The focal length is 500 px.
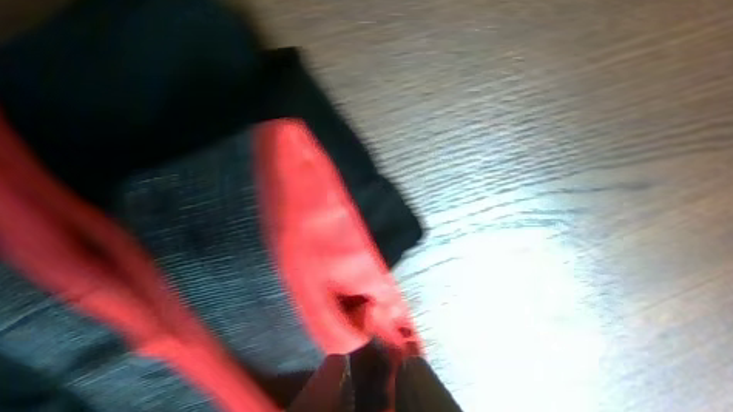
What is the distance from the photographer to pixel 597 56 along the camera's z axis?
199 mm

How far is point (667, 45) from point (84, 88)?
0.727 feet

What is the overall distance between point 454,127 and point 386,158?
2.9cm

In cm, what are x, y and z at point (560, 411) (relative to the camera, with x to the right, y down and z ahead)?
(11.0, 11.6, 28.3)

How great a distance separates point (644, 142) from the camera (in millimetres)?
224

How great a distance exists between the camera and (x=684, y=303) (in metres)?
0.28

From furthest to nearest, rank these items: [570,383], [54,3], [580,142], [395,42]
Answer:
[570,383], [580,142], [395,42], [54,3]

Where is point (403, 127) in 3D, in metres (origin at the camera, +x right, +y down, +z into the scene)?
(0.014, -0.029, 0.187)

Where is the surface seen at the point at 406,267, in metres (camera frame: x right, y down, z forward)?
(0.017, 0.026, 0.212)

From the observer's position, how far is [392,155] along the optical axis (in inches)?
7.48

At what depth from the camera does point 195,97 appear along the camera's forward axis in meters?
0.16

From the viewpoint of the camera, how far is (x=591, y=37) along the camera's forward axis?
196mm

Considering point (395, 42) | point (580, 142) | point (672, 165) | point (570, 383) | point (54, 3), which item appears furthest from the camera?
point (570, 383)

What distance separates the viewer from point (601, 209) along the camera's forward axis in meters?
0.23

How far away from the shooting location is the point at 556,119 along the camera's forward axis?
206 mm

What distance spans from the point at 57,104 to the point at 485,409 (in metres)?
0.24

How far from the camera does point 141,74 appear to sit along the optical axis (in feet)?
0.49

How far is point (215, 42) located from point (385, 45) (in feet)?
0.19

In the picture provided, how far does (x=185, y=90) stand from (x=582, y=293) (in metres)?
0.21

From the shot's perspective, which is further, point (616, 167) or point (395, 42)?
point (616, 167)

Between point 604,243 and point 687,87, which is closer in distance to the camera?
point 687,87

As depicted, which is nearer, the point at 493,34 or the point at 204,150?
the point at 204,150

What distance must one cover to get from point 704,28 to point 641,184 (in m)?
0.07
